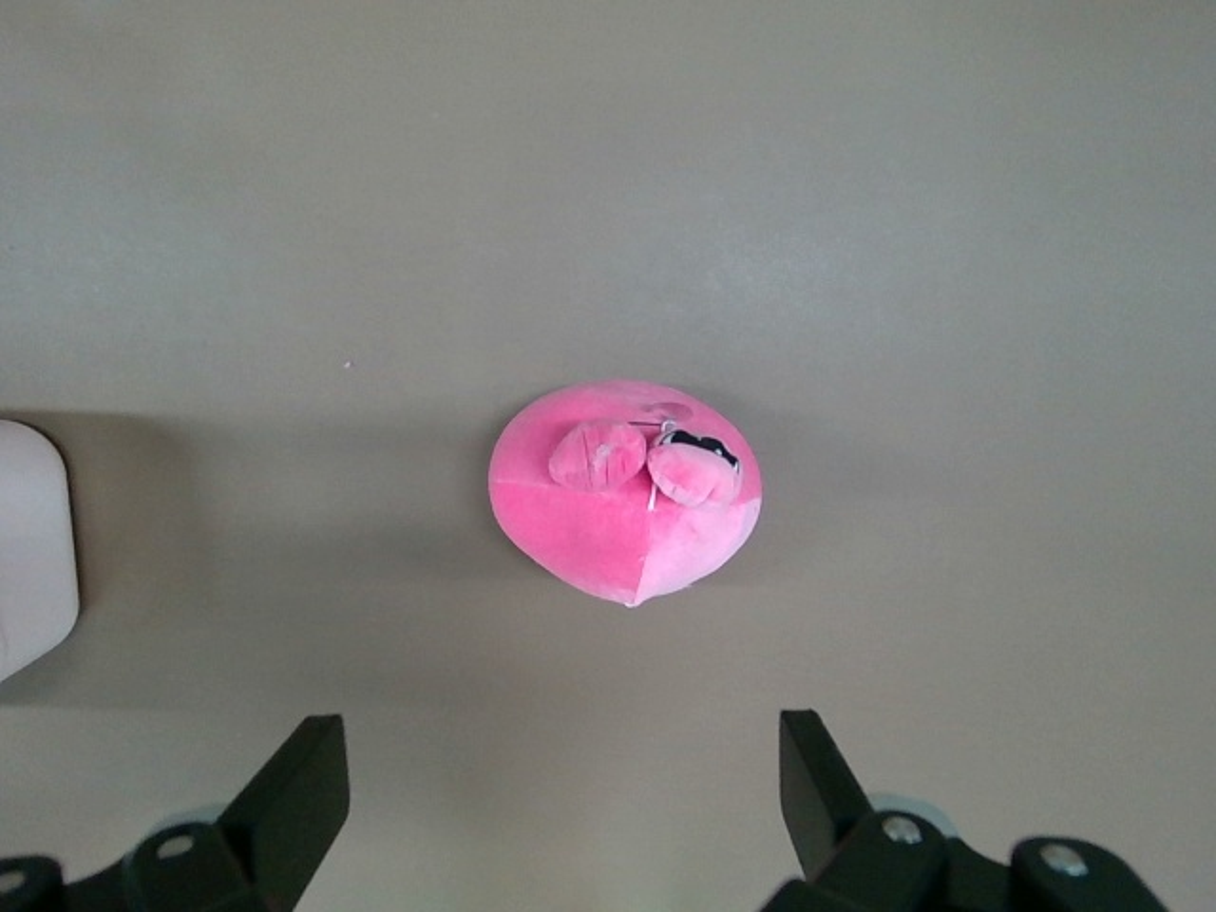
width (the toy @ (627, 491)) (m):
0.176
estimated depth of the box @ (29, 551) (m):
0.539
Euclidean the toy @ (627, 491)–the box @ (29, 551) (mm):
457
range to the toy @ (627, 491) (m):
0.428
